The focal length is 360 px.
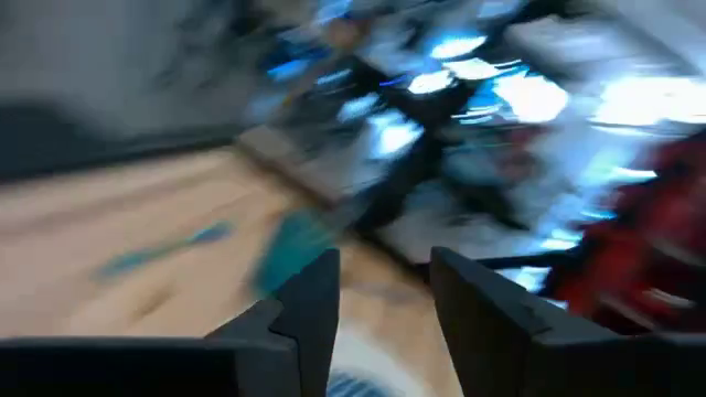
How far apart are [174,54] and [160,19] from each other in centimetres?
29.2

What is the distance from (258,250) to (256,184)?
0.688 feet

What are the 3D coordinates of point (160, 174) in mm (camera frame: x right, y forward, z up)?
(-323, 588, 45)

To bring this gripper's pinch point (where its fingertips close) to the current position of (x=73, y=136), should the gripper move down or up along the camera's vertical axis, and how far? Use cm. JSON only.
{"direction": "up", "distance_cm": 16.5}

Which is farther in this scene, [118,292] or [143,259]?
[143,259]

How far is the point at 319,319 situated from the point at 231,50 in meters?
3.541

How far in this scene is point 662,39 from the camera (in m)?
2.344

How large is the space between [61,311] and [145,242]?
0.438 feet

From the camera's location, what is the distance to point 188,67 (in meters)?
3.210

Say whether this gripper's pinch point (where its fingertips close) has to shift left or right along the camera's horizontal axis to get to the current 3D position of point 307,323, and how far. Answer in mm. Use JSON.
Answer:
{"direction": "left", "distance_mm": 19}

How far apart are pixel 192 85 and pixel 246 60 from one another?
1.686 ft

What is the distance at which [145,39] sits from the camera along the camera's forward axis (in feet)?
10.315

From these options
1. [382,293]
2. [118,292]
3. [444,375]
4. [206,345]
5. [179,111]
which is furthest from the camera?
[179,111]

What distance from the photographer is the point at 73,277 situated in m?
0.367

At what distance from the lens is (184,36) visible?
3.115 m

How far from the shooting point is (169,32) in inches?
121.87

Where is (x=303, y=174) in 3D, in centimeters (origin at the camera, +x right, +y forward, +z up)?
(-12.6, 87.1, 6.6)

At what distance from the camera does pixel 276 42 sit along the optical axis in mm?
3014

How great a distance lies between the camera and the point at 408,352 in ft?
1.824

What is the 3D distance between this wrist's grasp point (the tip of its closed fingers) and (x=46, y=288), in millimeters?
394

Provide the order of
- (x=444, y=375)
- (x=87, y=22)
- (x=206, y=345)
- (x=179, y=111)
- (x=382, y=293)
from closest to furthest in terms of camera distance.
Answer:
(x=206, y=345)
(x=444, y=375)
(x=382, y=293)
(x=179, y=111)
(x=87, y=22)

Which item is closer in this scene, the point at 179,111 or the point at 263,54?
the point at 179,111

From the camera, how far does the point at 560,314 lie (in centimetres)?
6.5

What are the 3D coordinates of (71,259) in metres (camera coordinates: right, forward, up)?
(-0.307, 0.381, -0.062)

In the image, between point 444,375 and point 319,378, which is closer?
point 319,378

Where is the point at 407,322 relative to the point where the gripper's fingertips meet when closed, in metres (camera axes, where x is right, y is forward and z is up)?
(0.079, 0.509, -0.190)

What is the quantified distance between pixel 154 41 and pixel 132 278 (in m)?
3.520
